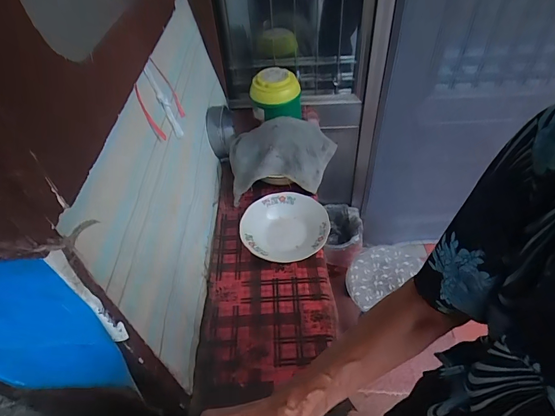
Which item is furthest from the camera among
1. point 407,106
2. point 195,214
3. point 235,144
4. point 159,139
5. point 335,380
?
point 407,106

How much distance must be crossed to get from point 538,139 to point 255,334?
545 mm

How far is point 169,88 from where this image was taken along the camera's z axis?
0.698m

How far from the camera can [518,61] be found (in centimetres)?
108.4

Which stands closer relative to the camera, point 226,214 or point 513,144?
point 513,144

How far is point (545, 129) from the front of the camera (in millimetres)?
247

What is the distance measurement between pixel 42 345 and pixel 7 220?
200 mm

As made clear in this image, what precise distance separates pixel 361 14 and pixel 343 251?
817mm

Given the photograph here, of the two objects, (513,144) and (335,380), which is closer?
(513,144)

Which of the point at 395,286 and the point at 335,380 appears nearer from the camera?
the point at 335,380

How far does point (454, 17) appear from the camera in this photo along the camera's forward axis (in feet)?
3.272

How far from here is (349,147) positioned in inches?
52.35

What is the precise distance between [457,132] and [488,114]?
0.338ft

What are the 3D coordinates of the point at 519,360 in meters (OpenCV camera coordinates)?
(0.188, 0.119, 0.278)

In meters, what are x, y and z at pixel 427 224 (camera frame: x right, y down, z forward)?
(0.626, 0.071, 1.498)

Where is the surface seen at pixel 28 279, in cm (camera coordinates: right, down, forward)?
(-19.3, 5.5, 27.8)

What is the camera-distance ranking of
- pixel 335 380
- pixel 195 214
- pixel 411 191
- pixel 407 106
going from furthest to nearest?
pixel 411 191, pixel 407 106, pixel 195 214, pixel 335 380

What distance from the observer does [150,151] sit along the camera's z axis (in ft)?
2.023

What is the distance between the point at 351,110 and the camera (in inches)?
47.65

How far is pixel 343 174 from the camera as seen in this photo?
141.7cm

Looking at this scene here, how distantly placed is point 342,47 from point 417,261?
0.761 m

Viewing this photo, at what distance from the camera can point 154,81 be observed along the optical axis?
649mm

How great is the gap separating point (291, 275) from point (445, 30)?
0.822 metres
